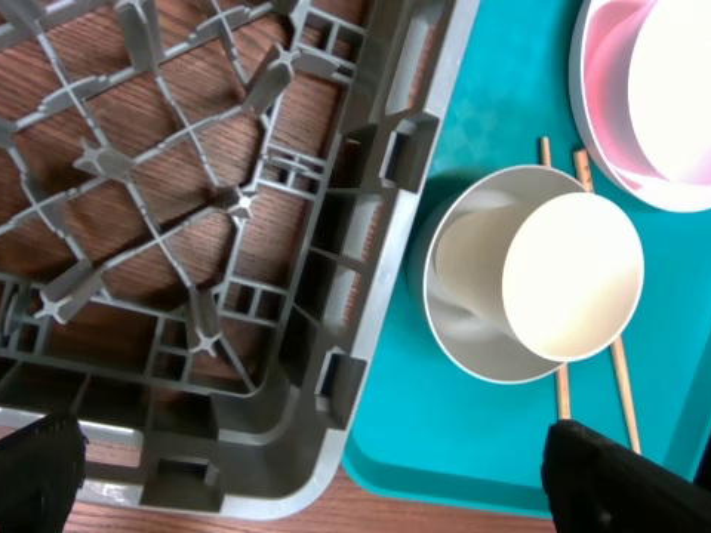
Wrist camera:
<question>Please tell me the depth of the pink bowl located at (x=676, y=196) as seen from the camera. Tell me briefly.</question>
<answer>Close to 34.1 cm.</answer>
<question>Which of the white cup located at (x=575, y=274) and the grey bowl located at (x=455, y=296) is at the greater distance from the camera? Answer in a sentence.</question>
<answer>The grey bowl is further.</answer>
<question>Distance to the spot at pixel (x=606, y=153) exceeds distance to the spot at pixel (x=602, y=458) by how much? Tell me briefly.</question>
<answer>Approximately 23.3 cm.</answer>
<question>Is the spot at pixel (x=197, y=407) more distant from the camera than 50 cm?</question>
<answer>No</answer>
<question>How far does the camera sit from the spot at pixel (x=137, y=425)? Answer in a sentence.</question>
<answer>It's 19.5 cm away.</answer>
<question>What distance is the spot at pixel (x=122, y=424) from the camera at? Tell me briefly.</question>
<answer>Looks like 18.9 cm.</answer>
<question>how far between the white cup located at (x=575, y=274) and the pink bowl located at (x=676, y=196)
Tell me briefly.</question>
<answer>Approximately 17.2 cm.</answer>
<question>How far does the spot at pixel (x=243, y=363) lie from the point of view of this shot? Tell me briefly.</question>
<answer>Approximately 26.0 cm.</answer>
